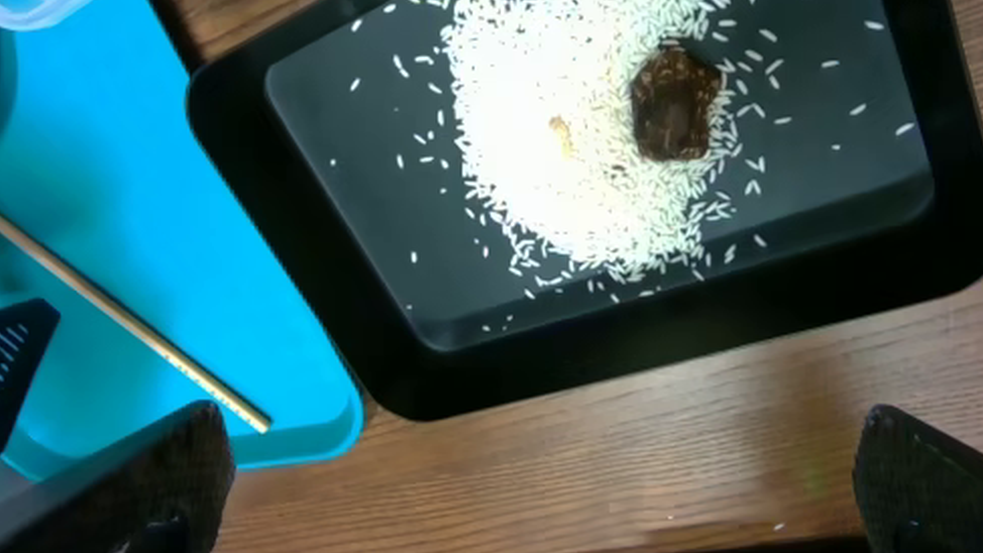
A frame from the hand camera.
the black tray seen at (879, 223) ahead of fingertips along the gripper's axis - 16.7 centimetres
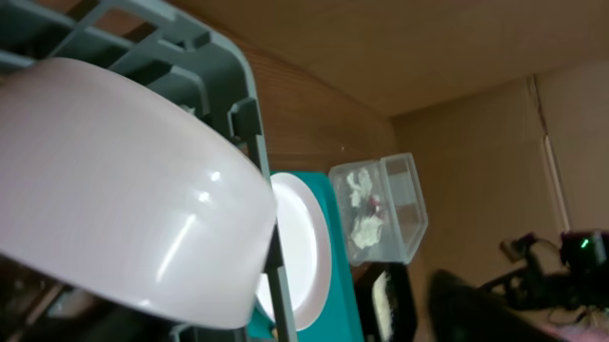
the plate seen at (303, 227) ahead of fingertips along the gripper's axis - 29.1 centimetres
